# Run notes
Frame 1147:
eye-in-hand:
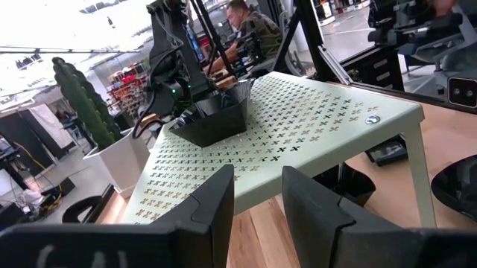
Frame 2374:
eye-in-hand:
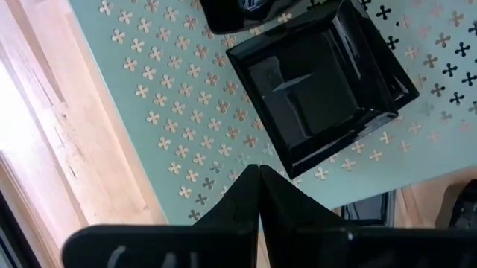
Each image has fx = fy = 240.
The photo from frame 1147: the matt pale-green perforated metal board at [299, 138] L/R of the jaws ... right
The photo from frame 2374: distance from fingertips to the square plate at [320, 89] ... 0.05 m
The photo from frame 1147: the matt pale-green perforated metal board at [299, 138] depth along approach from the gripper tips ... 0.10 m
